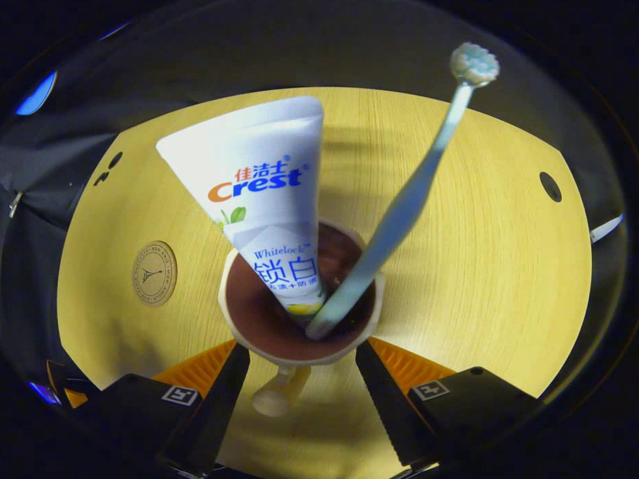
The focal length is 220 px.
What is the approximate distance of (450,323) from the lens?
159 mm

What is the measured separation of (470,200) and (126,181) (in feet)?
1.739

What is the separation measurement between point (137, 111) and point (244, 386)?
2.005 ft

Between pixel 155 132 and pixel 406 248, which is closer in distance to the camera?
pixel 406 248

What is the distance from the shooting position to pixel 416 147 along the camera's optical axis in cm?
21.6

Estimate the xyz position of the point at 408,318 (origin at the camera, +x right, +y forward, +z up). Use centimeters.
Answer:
(7.8, 16.7, -7.6)

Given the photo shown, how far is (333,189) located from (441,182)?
0.383 feet

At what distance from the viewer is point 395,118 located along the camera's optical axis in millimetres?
234

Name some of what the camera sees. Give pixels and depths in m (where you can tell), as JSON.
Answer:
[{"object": "white toothpaste tube", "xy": [262, 189]}, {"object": "beige cup", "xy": [269, 325]}, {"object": "wooden desktop", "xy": [474, 278], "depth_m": 0.168}, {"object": "coaster", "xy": [154, 273], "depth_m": 0.212}, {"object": "pale toothbrush", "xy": [405, 202]}]

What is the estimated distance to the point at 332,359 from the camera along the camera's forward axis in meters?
0.084

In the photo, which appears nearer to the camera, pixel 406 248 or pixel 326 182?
pixel 406 248

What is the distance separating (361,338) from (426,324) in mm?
113

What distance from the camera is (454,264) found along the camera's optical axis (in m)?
0.175

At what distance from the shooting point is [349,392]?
0.153 meters

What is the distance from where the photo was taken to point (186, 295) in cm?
19.9

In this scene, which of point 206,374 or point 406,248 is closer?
point 206,374

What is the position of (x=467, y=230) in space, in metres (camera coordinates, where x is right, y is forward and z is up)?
(0.147, 0.182, 0.011)

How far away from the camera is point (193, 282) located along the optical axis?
0.665 feet
